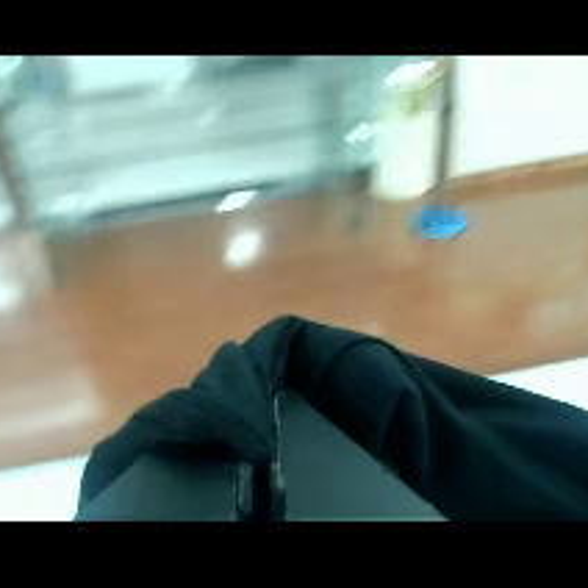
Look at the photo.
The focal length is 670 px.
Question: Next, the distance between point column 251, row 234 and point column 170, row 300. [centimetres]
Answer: I'd say 27.5 centimetres.

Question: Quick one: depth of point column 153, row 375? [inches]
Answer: Looks like 42.5 inches.

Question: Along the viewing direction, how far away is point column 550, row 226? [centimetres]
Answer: The camera is 141.3 centimetres from point column 550, row 226.

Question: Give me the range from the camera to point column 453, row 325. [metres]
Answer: About 1.154 metres.

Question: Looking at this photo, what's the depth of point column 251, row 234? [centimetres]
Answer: 143.7 centimetres or so.

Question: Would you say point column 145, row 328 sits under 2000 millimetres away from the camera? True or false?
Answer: true

